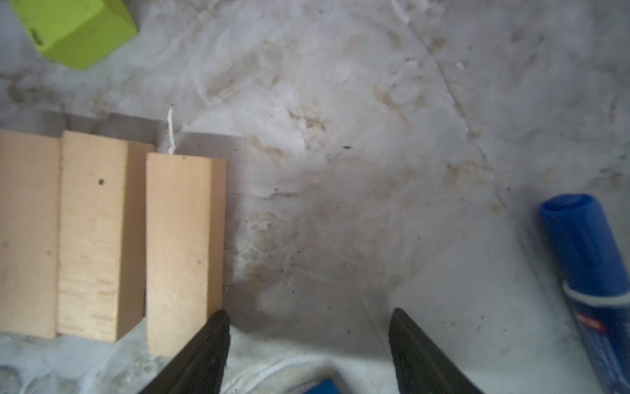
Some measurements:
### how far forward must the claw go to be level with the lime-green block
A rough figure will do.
Approximately 32 mm

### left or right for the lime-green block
Left

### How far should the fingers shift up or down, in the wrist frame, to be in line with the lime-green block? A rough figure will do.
Up: 101 mm

